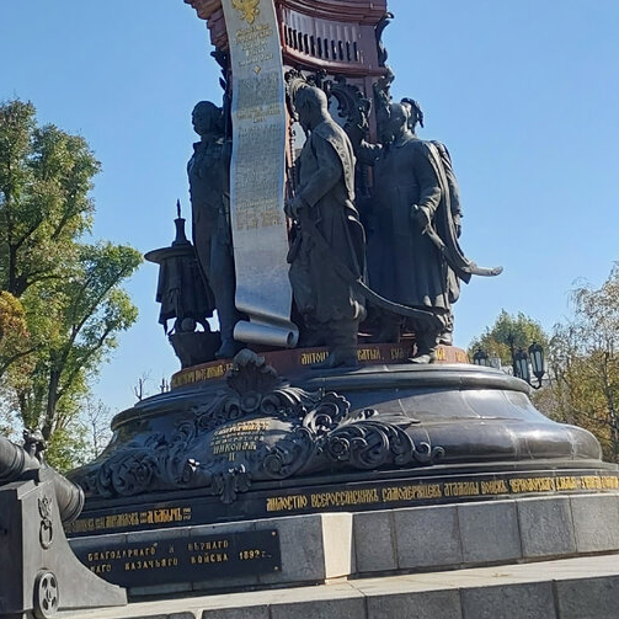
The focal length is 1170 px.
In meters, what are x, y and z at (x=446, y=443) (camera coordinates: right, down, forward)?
(1.33, 1.28, 11.68)

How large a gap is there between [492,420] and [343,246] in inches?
105

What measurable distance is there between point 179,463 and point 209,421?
703 millimetres

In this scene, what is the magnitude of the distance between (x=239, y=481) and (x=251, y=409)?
990 millimetres

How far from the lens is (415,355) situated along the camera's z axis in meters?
13.5

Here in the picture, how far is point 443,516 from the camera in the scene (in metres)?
10.7

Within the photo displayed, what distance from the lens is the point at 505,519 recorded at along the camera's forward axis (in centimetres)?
1071

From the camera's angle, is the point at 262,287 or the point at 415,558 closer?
the point at 415,558

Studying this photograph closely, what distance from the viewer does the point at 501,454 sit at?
1185 centimetres

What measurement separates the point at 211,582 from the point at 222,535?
15.2 inches

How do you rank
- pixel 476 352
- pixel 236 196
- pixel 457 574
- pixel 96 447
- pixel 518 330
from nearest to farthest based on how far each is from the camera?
pixel 457 574 < pixel 236 196 < pixel 476 352 < pixel 96 447 < pixel 518 330

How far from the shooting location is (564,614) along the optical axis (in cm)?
763

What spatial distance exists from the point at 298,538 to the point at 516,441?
296 cm

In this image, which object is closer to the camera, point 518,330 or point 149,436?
point 149,436

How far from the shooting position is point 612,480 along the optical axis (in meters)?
12.8

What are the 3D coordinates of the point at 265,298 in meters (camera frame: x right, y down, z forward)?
(-0.51, -0.14, 13.48)

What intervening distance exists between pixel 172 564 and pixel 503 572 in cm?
289

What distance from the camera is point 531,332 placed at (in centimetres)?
7065

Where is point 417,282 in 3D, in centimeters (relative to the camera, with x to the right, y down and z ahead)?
(126, -33, 1363)

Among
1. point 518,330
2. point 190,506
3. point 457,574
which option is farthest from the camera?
point 518,330

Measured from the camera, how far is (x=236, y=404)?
12.5 m

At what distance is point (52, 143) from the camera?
35.2 m

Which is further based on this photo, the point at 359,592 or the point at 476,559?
the point at 476,559
